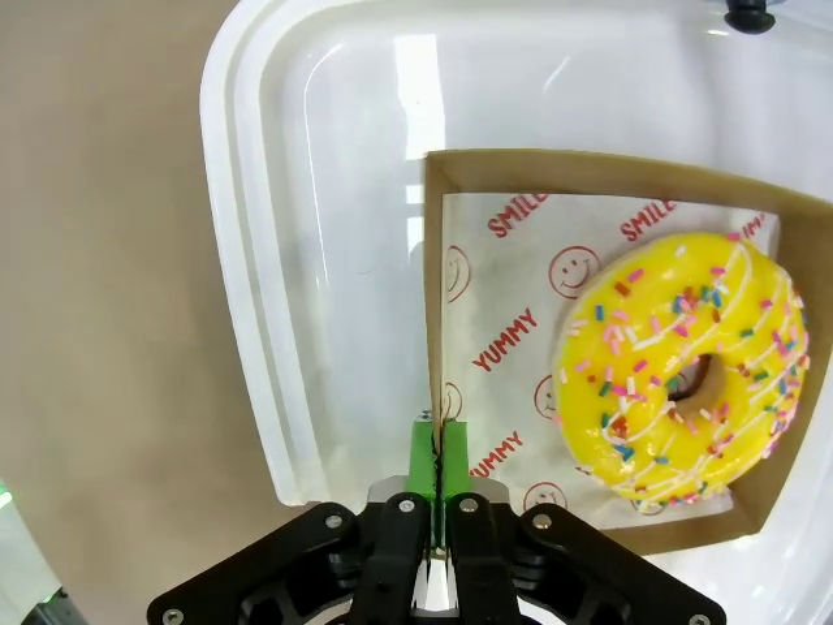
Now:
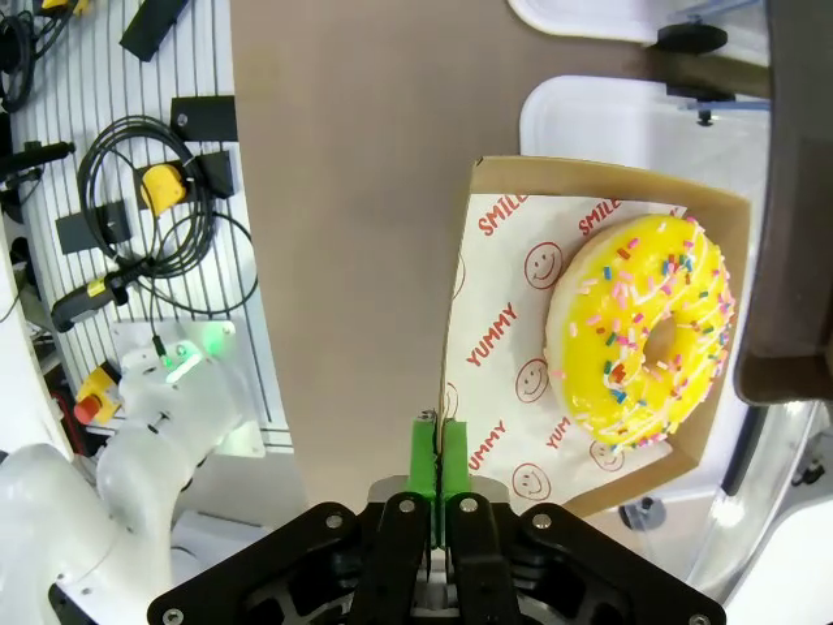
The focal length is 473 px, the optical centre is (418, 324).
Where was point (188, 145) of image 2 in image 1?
out of view
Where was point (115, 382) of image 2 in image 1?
out of view
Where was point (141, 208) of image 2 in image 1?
out of view
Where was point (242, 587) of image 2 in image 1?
on the gripper
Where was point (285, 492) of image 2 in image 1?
hidden
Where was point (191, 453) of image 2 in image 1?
[11, 603]
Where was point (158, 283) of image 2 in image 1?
out of view
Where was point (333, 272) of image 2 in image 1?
[35, 427]
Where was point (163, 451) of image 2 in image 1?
out of view
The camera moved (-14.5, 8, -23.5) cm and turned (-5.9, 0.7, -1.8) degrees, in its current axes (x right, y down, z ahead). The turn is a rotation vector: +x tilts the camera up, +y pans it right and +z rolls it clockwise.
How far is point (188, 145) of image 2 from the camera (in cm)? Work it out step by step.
In image 1: out of view, so can't triangulate
Depth: about 53.0 cm
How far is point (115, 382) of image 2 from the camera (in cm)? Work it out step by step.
In image 1: out of view, so can't triangulate
Depth: about 68.0 cm
